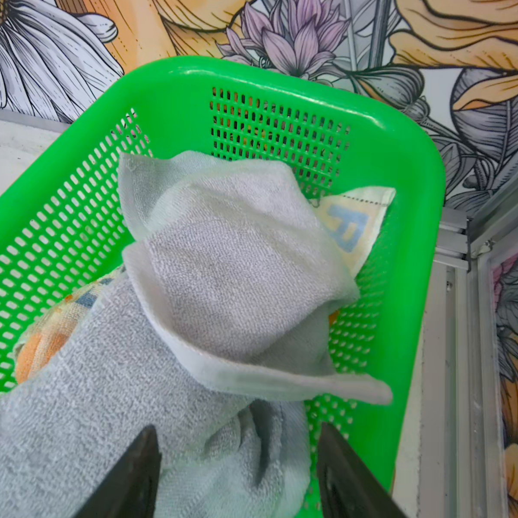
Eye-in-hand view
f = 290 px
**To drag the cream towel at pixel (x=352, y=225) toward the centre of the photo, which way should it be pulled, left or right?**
left

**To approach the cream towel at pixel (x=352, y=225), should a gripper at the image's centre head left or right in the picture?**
right

